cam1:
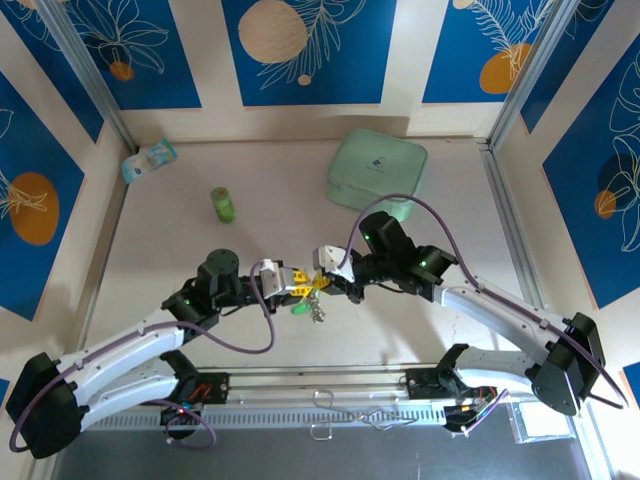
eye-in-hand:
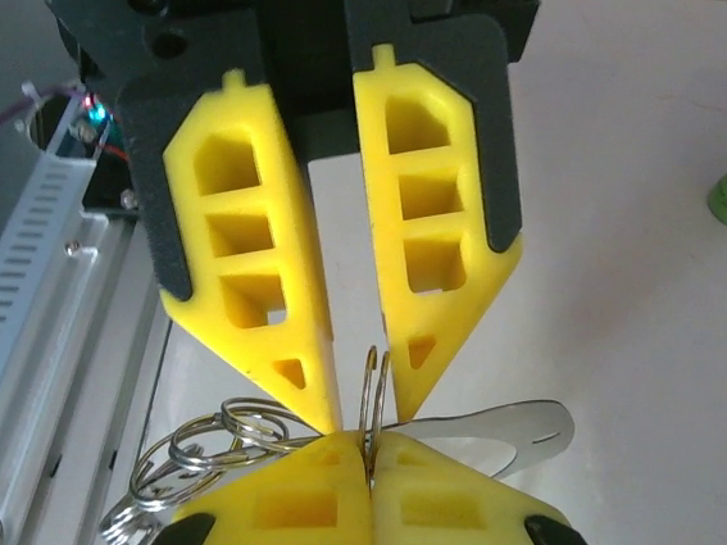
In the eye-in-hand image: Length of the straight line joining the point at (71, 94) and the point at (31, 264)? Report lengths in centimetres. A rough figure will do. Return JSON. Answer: {"estimate_cm": 17}
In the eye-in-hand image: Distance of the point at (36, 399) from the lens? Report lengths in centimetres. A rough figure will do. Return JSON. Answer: {"estimate_cm": 29}
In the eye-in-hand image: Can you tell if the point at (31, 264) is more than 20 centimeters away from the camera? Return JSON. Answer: {"estimate": true}
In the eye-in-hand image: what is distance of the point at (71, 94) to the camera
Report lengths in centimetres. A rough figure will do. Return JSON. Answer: {"estimate_cm": 42}
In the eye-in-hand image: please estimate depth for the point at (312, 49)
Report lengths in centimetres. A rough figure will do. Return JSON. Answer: {"estimate_cm": 10}
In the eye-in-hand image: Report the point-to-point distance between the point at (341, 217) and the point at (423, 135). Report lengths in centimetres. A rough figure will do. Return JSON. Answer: {"estimate_cm": 29}
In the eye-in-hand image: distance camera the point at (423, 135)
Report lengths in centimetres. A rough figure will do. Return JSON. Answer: {"estimate_cm": 9}
